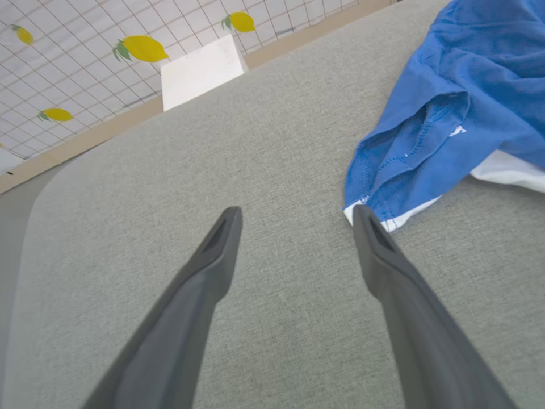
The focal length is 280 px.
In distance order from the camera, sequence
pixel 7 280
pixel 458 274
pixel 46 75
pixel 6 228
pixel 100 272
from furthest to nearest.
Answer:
pixel 6 228 → pixel 7 280 → pixel 46 75 → pixel 100 272 → pixel 458 274

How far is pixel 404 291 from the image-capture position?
0.08 meters

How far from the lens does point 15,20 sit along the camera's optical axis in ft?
1.91

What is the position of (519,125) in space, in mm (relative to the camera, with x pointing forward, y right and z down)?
(160, 153, -49)

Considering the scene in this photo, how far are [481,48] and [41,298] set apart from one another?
1.537ft

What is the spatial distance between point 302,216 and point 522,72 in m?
0.18

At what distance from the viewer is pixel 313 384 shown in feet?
0.58

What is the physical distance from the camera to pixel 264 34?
75.0 cm

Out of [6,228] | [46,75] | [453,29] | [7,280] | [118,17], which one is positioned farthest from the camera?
[6,228]

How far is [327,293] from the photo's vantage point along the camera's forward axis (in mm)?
193

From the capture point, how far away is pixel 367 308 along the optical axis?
18.2 cm

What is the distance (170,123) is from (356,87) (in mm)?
217

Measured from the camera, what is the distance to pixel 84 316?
26.4 centimetres

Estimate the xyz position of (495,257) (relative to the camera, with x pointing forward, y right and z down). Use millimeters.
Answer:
(167, 140, 33)

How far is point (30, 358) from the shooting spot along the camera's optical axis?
0.27m

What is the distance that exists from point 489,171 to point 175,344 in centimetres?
20.1

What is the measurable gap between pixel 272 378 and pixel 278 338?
2.4cm

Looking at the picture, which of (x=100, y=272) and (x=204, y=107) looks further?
(x=204, y=107)

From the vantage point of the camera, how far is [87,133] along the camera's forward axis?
89.2cm

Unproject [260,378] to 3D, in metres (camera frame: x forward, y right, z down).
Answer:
(0.190, -0.008, 0.117)

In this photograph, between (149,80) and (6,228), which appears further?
(6,228)

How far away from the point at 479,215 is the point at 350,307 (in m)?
0.11

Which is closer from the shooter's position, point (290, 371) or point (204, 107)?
point (290, 371)
